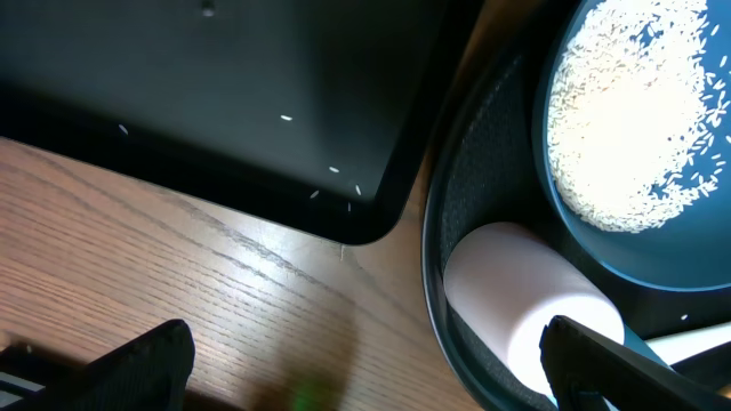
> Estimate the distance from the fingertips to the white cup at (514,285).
I'd put it at 0.116 metres.
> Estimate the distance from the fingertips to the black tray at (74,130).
I'd put it at 0.219 metres.
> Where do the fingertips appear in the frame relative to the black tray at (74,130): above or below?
The fingertips appear below the black tray at (74,130) in the frame.
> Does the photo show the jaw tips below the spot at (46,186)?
Yes.
